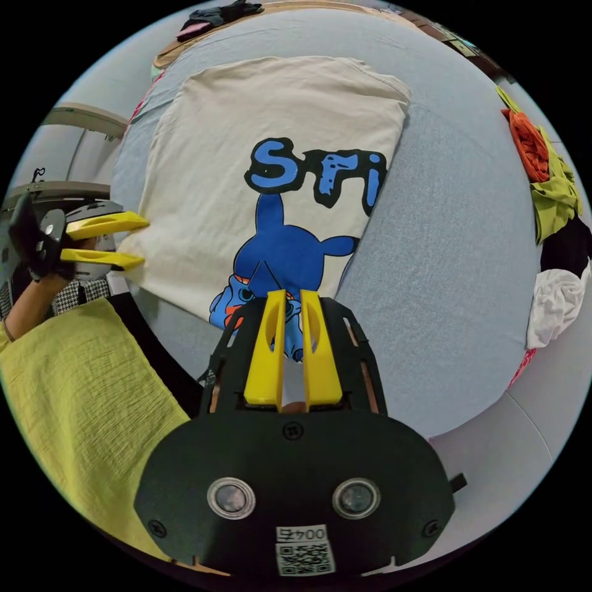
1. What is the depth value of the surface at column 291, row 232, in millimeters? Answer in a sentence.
Measured from the camera, the surface at column 291, row 232 is 151 mm away.
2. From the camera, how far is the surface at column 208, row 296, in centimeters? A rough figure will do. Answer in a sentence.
The depth of the surface at column 208, row 296 is 17 cm.
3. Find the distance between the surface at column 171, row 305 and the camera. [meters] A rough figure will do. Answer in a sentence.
Seen from the camera, the surface at column 171, row 305 lies at a depth of 0.19 m.
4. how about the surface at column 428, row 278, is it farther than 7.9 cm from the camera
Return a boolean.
True
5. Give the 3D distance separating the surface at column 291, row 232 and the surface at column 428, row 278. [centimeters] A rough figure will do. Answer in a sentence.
As the crow flies, the surface at column 291, row 232 to the surface at column 428, row 278 is 16 cm.
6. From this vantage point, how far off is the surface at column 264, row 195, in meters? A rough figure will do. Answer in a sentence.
Relative to the camera, the surface at column 264, row 195 sits at a depth of 0.14 m.
